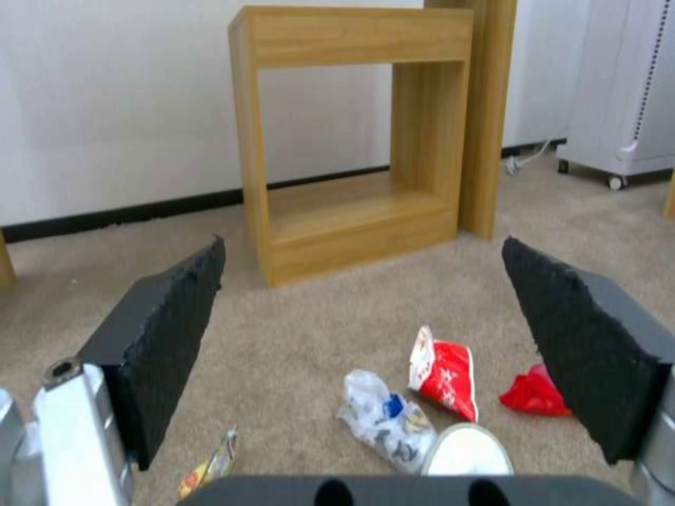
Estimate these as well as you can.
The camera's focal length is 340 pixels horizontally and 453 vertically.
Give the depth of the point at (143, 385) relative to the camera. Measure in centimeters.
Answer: 6.7 cm.
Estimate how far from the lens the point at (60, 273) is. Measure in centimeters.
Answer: 95.4 cm.
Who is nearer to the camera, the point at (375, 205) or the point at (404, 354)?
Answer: The point at (404, 354).
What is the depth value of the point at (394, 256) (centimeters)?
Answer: 97.9 cm.
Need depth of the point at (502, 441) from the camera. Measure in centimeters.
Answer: 49.8 cm.
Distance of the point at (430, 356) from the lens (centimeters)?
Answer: 53.9 cm.
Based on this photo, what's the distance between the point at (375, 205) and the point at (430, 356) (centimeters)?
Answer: 55.4 cm.
